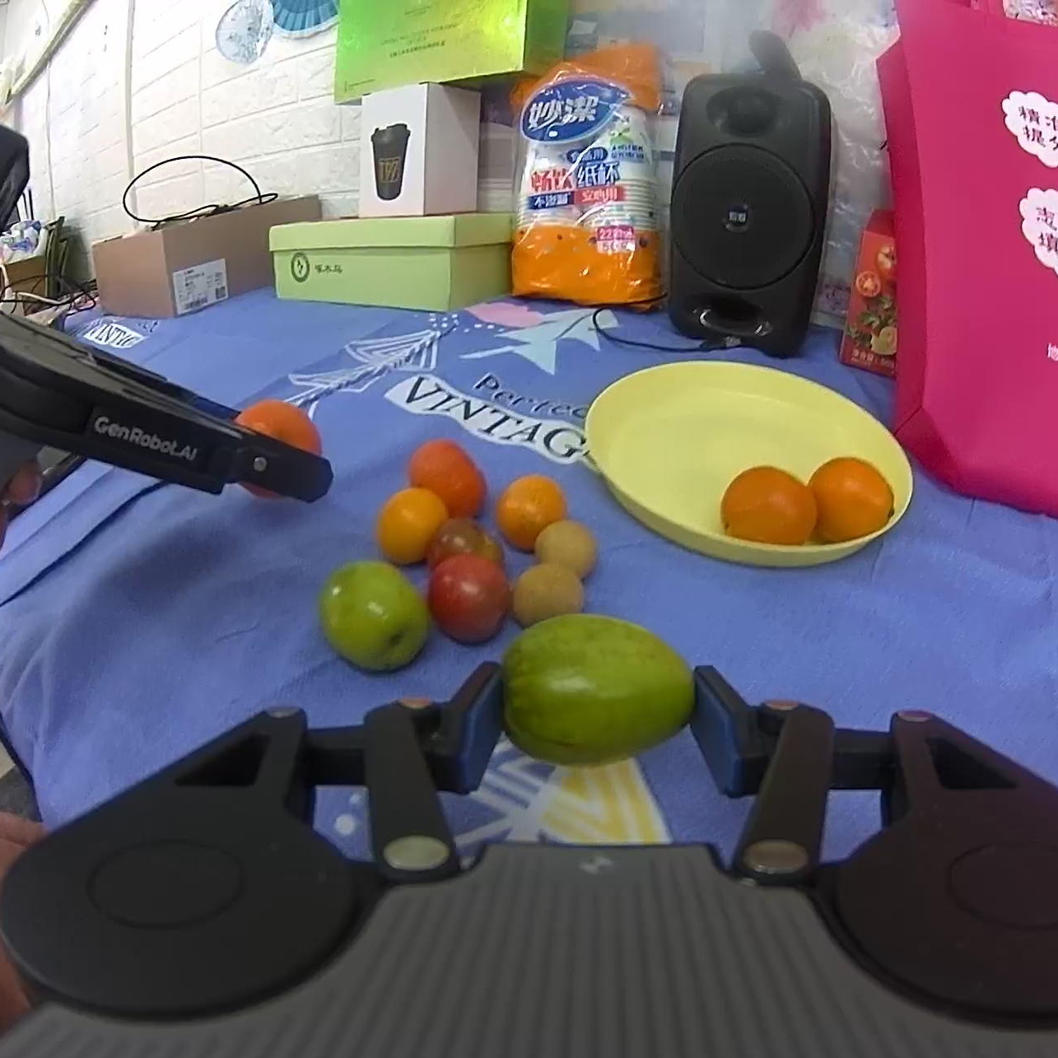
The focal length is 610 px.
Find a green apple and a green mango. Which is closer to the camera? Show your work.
Green apple: at (375, 614), depth ~ 19.1 cm
Green mango: at (595, 688), depth ~ 11.8 cm
Comparison: 11.8 < 19.1
Closer to the camera: green mango
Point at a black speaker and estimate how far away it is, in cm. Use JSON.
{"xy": [743, 215], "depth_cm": 41.9}
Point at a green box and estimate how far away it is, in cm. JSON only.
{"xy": [391, 256], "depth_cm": 53.1}
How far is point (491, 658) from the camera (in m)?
0.216
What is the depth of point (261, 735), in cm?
7.7
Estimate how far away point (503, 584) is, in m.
0.217
